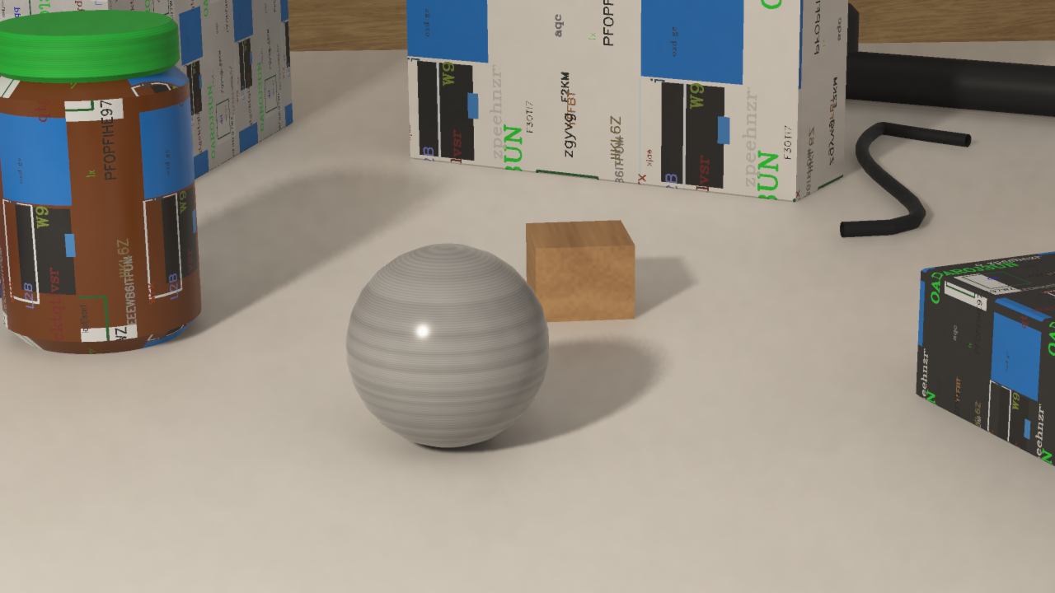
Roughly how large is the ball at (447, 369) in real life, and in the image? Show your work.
Physical size ≈ 5.6 cm
Opposite edges: (447, 244), (447, 447)
Size in pixels = 447 − 244 = 203 px
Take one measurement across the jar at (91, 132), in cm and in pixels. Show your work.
Physical size ≈ 11.4 cm
Opposite edges: (85, 11), (104, 353)
Size in pixels = √((104 − 85)² + (353 − 11)²) = 343 px
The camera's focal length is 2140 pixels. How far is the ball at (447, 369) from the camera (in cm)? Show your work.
Distance = focal length × physical size / size in pixels = 2140 × 5.6 / 203 = 59.0 cm
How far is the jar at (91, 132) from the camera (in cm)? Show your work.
Distance = focal length × physical size / size in pixels = 2140 × 11.4 / 343 = 71.1 cm
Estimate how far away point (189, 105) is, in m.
0.705
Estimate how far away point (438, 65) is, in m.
0.969
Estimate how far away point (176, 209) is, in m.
0.700
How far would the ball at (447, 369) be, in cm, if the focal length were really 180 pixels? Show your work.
Distance = focal length × physical size / size in pixels = 180 × 5.6 / 203 = 5.0 cm
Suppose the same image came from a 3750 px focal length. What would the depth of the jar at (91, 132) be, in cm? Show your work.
Distance = focal length × physical size / size in pixels = 3750 × 11.4 / 343 = 124.6 cm
